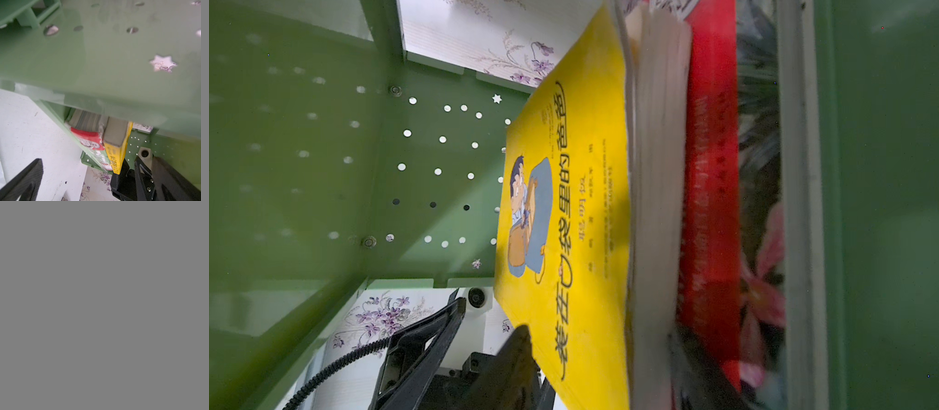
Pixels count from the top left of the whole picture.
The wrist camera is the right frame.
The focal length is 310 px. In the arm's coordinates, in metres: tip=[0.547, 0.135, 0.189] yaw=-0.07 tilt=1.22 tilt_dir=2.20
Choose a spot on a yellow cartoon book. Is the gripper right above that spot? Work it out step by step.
Yellow cartoon book: at (570, 188)
Where the gripper would land: (607, 341)
Gap right in the picture ~ -0.026 m
Gap up in the picture ~ 0.052 m
Picture right, in the arm's axes = (cos(yaw), sin(yaw)) = (cos(-0.07), sin(-0.07)) = (0.998, -0.070)
Picture up, in the arm's axes = (-sin(yaw), cos(yaw)) = (0.070, 0.998)
Move = gap right * picture right + gap up * picture up = -0.026 * (0.998, -0.070) + 0.052 * (0.070, 0.998) = (-0.022, 0.054) m
Target = tip + move = (0.547, 0.135) + (-0.022, 0.054) = (0.525, 0.189) m
Distance to move = sqrt((-0.022)**2 + 0.054**2) = 0.058 m
Lined up (within 0.02 m)? 0.058 >= 0.02, so no
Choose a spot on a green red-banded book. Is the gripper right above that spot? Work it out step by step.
Green red-banded book: at (714, 160)
Where the gripper would land: (607, 341)
Gap right in the picture ~ 0.032 m
Gap up in the picture ~ 0.049 m
Picture right, in the arm's axes = (cos(yaw), sin(yaw)) = (cos(-0.07), sin(-0.07)) = (0.998, -0.070)
Picture up, in the arm's axes = (-sin(yaw), cos(yaw)) = (0.070, 0.998)
Move = gap right * picture right + gap up * picture up = 0.032 * (0.998, -0.070) + 0.049 * (0.070, 0.998) = (0.035, 0.047) m
Target = tip + move = (0.547, 0.135) + (0.035, 0.047) = (0.582, 0.182) m
Distance to move = sqrt(0.035**2 + 0.047**2) = 0.059 m
Lined up (within 0.02 m)? 0.059 >= 0.02, so no
